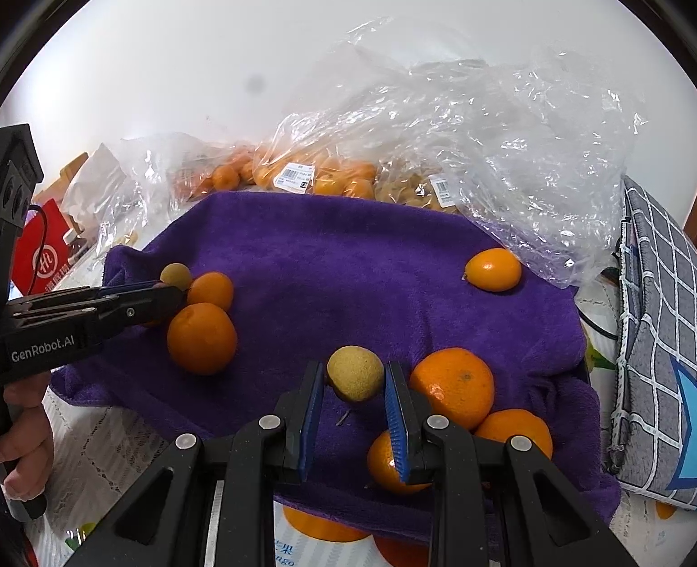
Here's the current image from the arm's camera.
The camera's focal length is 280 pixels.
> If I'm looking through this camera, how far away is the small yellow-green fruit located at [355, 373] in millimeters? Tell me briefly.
Roughly 107 mm.
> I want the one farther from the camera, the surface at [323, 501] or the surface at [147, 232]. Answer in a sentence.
That's the surface at [147, 232].
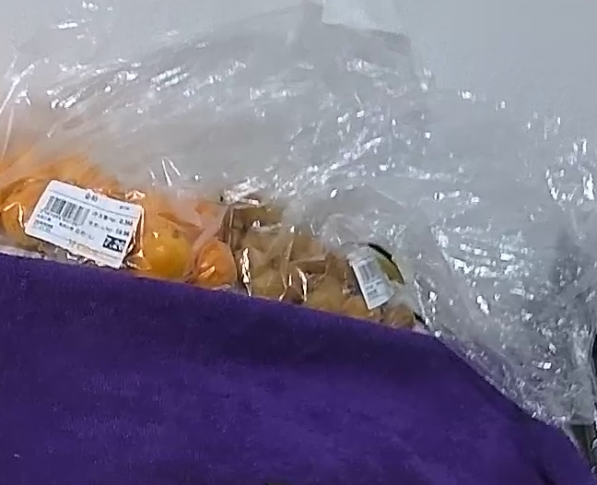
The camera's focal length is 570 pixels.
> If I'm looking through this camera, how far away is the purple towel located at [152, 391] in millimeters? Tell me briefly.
Roughly 226 mm.
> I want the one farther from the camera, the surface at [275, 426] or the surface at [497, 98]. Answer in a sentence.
That's the surface at [497, 98].
